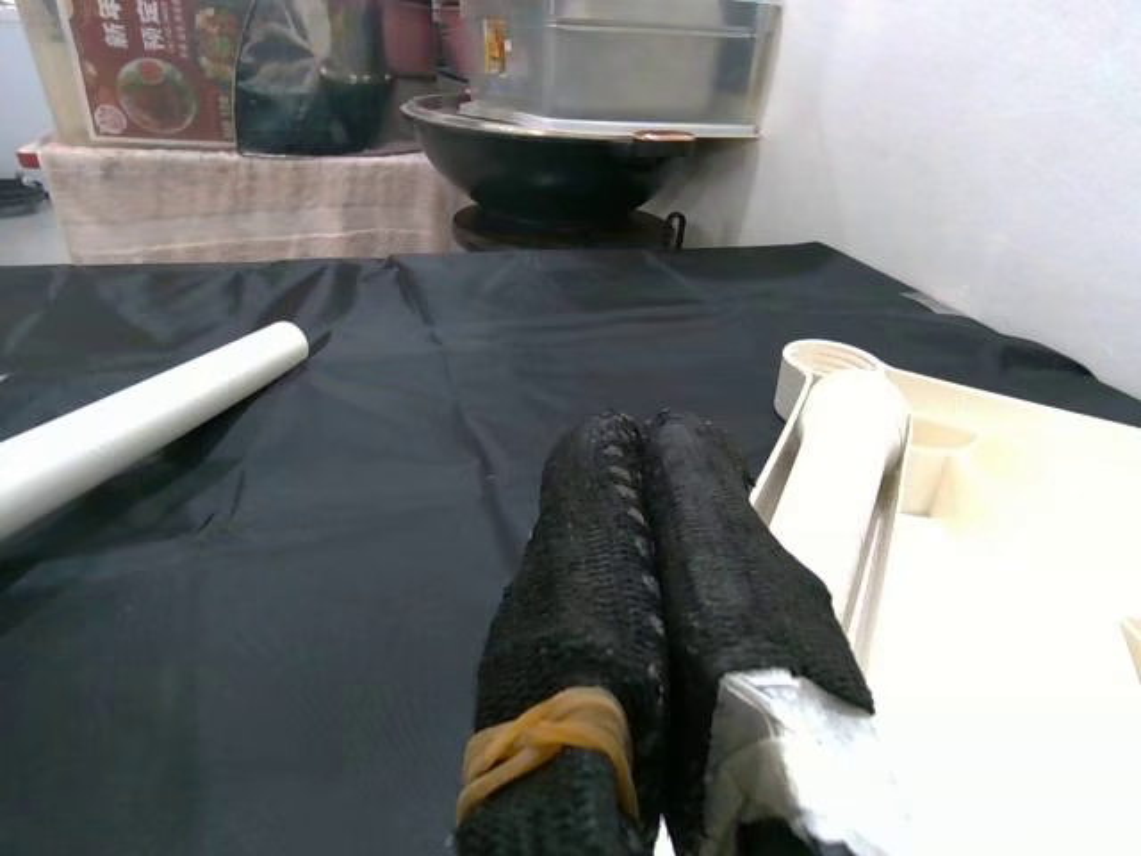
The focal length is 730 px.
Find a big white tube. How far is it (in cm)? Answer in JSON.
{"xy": [54, 462], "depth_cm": 28.3}
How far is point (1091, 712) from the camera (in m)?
0.240
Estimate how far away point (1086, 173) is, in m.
0.525
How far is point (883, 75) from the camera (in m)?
0.674
